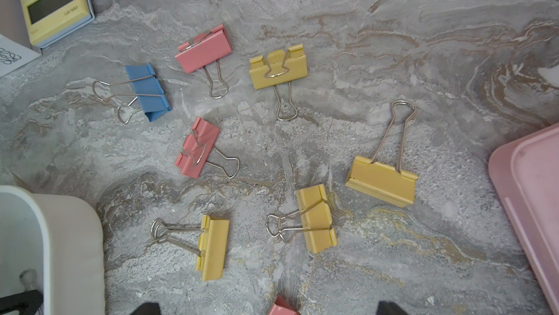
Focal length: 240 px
If the image were displayed upside down on a monitor, which of the blue clip at pixel (148, 93) or the yellow binder clip at pixel (374, 178) would a viewer see further down the screen? Return JSON.
Answer:
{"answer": "the blue clip"}
Which direction would be a mistaken instruction for sliding from the yellow binder clip at pixel (374, 178) over to the pink clip at pixel (210, 46) in this image, left or right? Return JSON.
Answer:
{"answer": "right"}
If the wrist camera were aimed at the yellow binder clip at pixel (374, 178), which way should it pan to aim at the pink clip at pixel (210, 46), left or right? Return JSON.
Answer:
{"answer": "left"}
